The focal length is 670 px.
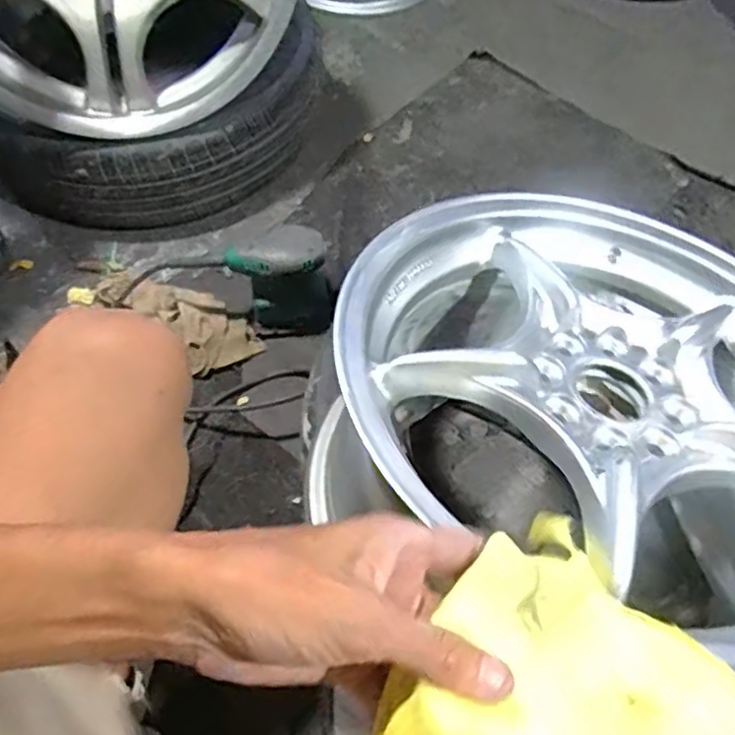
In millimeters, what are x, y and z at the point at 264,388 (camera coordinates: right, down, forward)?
(-130, 27, 841)

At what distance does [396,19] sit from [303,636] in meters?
1.217

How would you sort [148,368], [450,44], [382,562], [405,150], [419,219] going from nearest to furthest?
[382,562] → [148,368] → [419,219] → [405,150] → [450,44]

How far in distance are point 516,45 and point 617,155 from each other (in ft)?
1.126

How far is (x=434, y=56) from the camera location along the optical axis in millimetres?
1188

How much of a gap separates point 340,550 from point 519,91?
1.057m

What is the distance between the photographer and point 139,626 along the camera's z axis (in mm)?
255

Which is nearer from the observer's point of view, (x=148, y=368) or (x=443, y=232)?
(x=148, y=368)

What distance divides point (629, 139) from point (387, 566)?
1012 millimetres

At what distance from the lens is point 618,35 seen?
127.2 centimetres

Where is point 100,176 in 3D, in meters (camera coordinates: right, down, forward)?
(-0.346, -0.247, 0.865)

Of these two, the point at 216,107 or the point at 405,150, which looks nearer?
the point at 216,107

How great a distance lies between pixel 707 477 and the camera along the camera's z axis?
44.0 centimetres

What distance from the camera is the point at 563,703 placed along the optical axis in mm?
281

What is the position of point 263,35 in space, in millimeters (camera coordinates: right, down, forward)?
(-130, -414, 834)

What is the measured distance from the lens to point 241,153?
0.925 meters

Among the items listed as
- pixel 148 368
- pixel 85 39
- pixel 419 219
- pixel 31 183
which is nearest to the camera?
pixel 148 368

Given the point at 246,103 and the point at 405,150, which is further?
the point at 405,150

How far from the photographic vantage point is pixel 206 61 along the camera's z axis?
0.880 meters

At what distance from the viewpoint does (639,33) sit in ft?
4.154

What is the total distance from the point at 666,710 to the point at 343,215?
32.06 inches

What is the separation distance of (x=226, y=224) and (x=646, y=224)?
637 millimetres

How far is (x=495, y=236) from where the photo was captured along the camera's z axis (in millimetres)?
581
